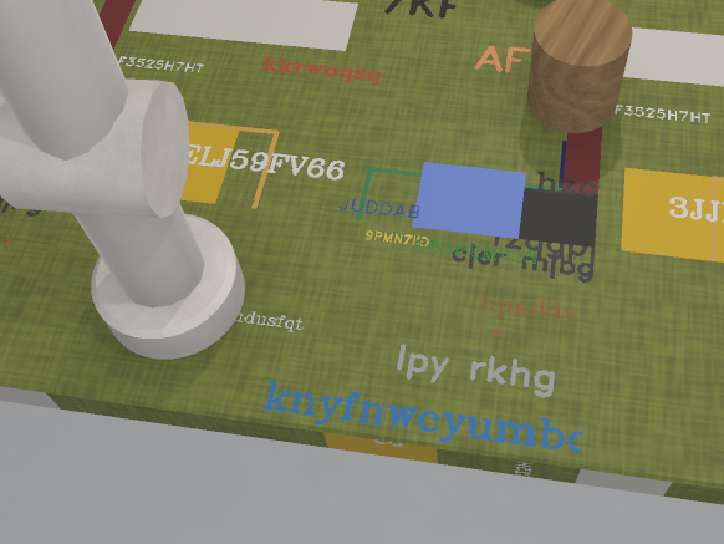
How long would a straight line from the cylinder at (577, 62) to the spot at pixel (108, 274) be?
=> ~306 mm
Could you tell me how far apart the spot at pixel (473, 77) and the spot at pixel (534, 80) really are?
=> approx 58 mm
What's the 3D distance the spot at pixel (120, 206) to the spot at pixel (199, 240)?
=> It comes to 126 mm.
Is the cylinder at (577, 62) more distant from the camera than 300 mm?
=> Yes.
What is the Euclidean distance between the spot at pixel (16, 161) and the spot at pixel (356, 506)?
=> Around 1112 mm.
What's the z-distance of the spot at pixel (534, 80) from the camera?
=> It's roughly 588 mm from the lens.
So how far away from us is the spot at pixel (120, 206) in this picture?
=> I'd estimate 417 mm.
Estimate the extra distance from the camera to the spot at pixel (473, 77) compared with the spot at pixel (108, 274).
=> 98 mm.
